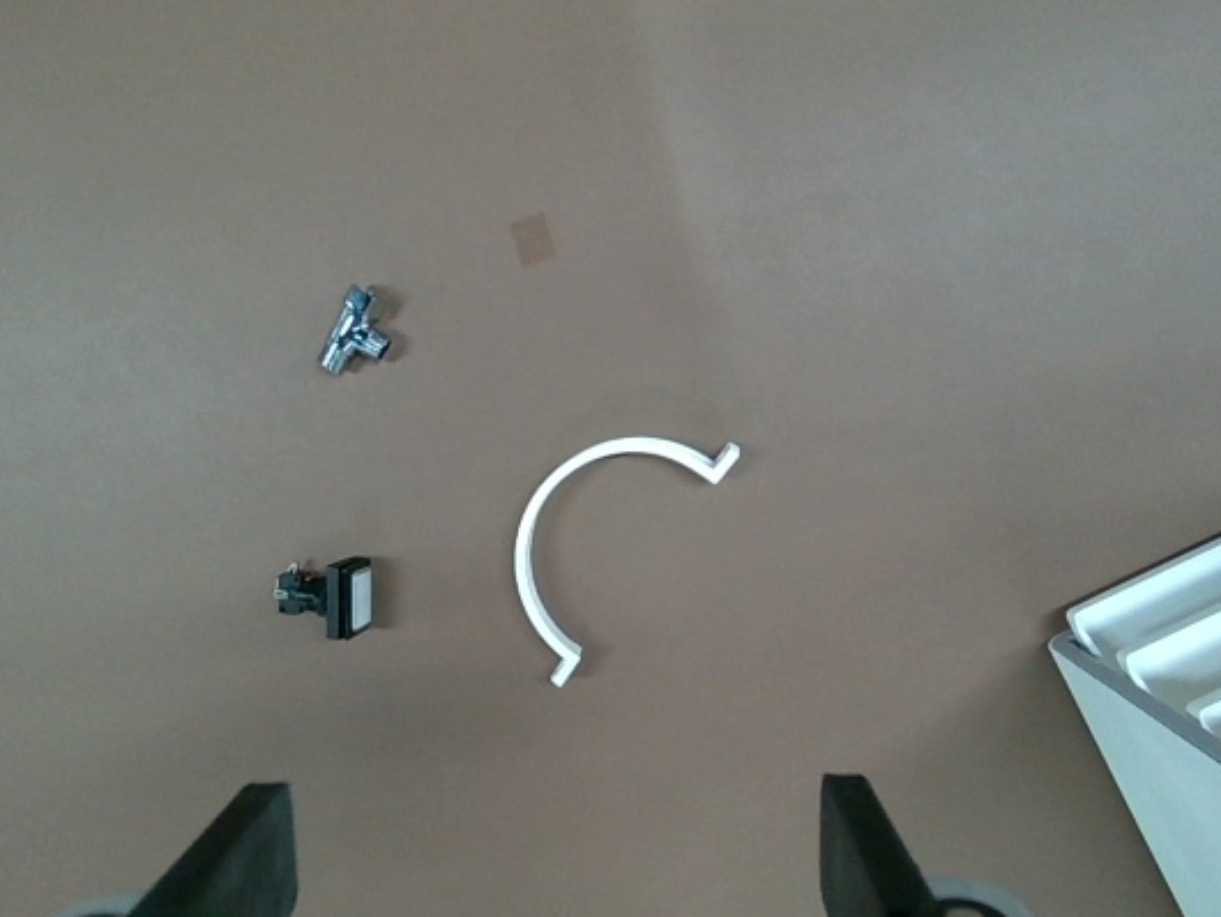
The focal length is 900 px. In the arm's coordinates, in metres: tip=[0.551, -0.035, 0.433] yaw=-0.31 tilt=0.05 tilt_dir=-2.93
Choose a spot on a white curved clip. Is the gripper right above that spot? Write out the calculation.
White curved clip: pixel (653, 448)
Spot straight below the gripper: (632, 477)
Error right in the picture ≈ 0.014 m
Error up in the picture ≈ 0.020 m
Picture right, in the arm's axes = (cos(yaw), sin(yaw)) = (cos(-0.31), sin(-0.31)) = (0.952, -0.305)
Picture up, in the arm's axes = (-sin(yaw), cos(yaw)) = (0.305, 0.952)
Move = error right × picture right + error up × picture up = 0.014 × (0.952, -0.305) + 0.020 × (0.305, 0.952) = (0.019, 0.015) m
Target = tip + move = (0.551, -0.035) + (0.019, 0.015) = (0.570, -0.020) m
Length of the move = √(0.019² + 0.015²) = 0.024 m
Lined up (within 0.02 m)? 0.024 ≥ 0.02, so no
